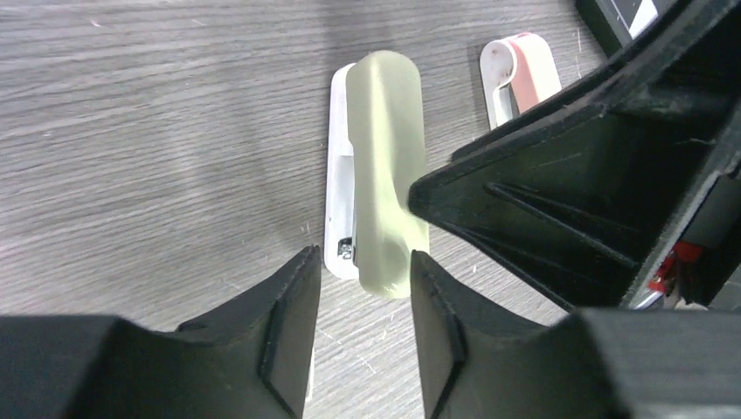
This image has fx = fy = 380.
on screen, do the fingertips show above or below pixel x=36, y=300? above
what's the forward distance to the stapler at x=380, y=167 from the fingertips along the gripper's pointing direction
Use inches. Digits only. 1.2
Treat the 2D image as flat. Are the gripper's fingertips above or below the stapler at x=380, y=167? below
